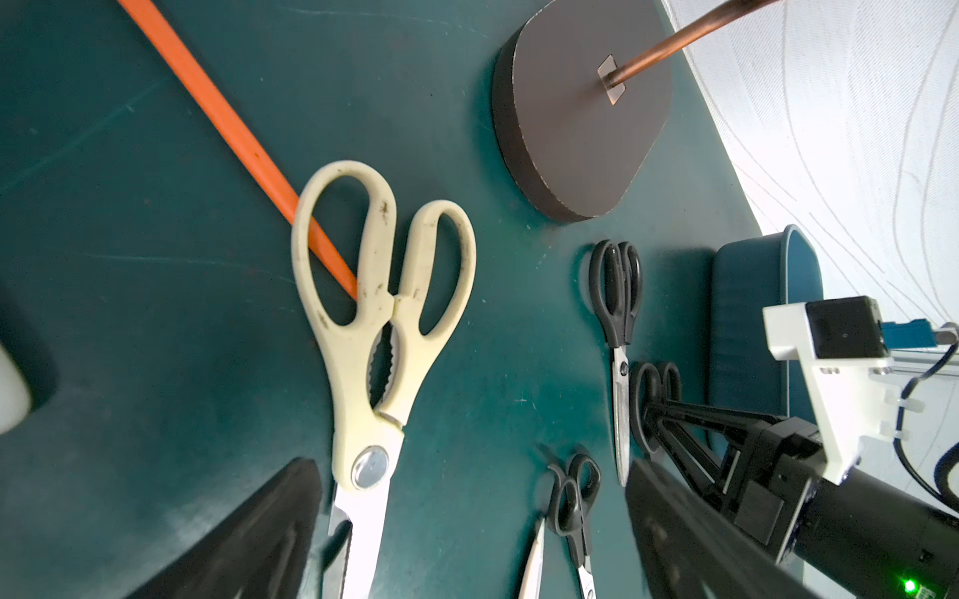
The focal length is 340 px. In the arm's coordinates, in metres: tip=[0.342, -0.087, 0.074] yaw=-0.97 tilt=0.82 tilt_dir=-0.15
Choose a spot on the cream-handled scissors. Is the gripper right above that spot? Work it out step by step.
Cream-handled scissors: at (367, 429)
Spot straight below the gripper: (399, 433)
Offset right in the picture ≈ -0.013 m
Offset up in the picture ≈ 0.004 m
Picture right, in the arm's axes = (cos(yaw), sin(yaw)) = (cos(-0.97), sin(-0.97)) = (0.565, -0.825)
Picture up, in the arm's axes = (-sin(yaw), cos(yaw)) = (0.825, 0.565)
Move = offset right * picture right + offset up * picture up = -0.013 * (0.565, -0.825) + 0.004 * (0.825, 0.565) = (-0.004, 0.013) m
Target = tip + move = (0.342, -0.087) + (-0.004, 0.013) = (0.338, -0.074) m
Distance to move = sqrt((-0.004)^2 + 0.013^2) = 0.014 m
Lined up (within 0.02 m)? 0.014 < 0.02, so yes
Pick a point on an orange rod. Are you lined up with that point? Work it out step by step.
Orange rod: at (254, 150)
Spot straight below the gripper: (399, 433)
Offset right in the picture ≈ -0.054 m
Offset up in the picture ≈ 0.099 m
Picture right, in the arm's axes = (cos(yaw), sin(yaw)) = (cos(-0.97), sin(-0.97)) = (0.565, -0.825)
Picture up, in the arm's axes = (-sin(yaw), cos(yaw)) = (0.825, 0.565)
Move = offset right * picture right + offset up * picture up = -0.054 * (0.565, -0.825) + 0.099 * (0.825, 0.565) = (0.051, 0.100) m
Target = tip + move = (0.342, -0.087) + (0.051, 0.100) = (0.393, 0.013) m
Distance to move = sqrt(0.051^2 + 0.100^2) = 0.112 m
Lined up (within 0.02 m)? 0.112 >= 0.02, so no
